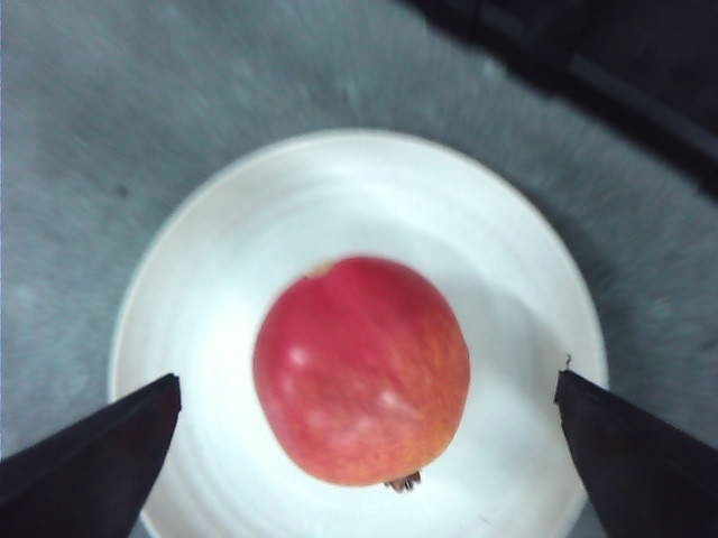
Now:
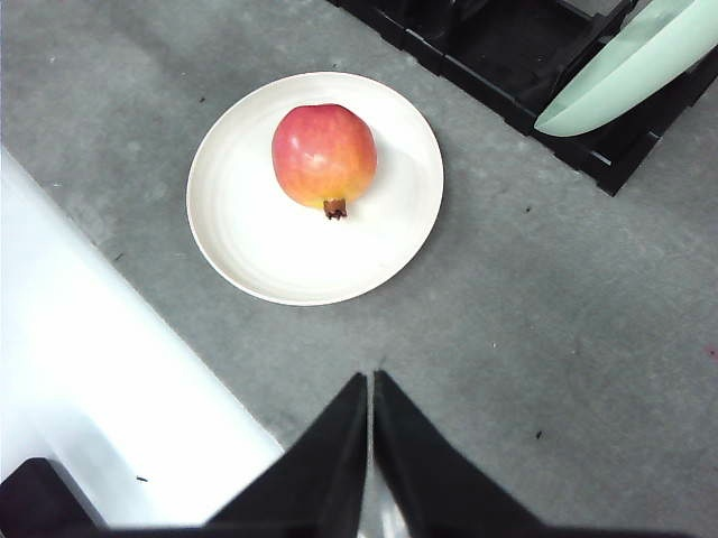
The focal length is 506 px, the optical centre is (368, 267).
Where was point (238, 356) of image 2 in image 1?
out of view
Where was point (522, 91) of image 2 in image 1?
out of view
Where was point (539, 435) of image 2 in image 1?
out of view
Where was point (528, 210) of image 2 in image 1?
out of view
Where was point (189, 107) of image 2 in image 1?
[101, 207]
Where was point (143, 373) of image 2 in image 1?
out of view
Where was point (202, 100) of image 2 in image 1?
[123, 192]
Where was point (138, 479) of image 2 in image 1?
out of view
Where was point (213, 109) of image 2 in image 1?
[143, 211]
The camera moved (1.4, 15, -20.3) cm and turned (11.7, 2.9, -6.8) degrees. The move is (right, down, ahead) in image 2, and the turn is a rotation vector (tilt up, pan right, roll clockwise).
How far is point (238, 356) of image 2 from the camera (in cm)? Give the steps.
Same point in image 1: out of view, so can't triangulate
Depth by eye ≈ 37.9 cm
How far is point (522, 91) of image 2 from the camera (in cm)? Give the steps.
Same point in image 1: out of view, so can't triangulate
Depth by eye ≈ 42.2 cm
